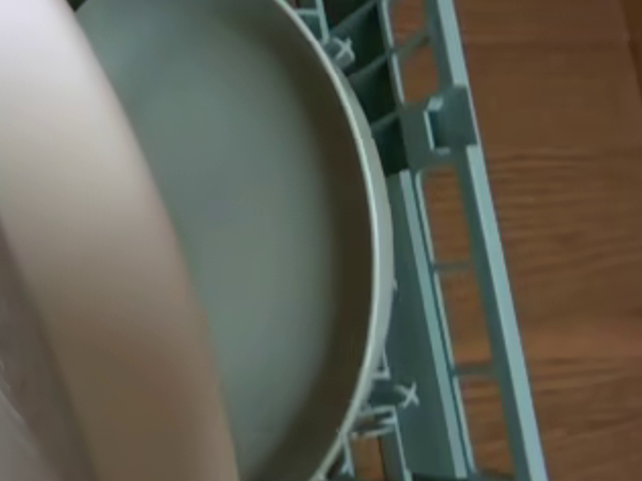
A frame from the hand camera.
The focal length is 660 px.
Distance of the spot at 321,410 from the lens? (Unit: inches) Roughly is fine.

approx. 7in

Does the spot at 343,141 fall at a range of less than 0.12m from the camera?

nope

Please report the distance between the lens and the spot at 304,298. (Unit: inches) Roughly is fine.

approx. 7in

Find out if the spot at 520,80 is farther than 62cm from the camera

nope

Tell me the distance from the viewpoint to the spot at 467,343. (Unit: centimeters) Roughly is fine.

approx. 35cm

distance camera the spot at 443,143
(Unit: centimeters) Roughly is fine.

approx. 34cm

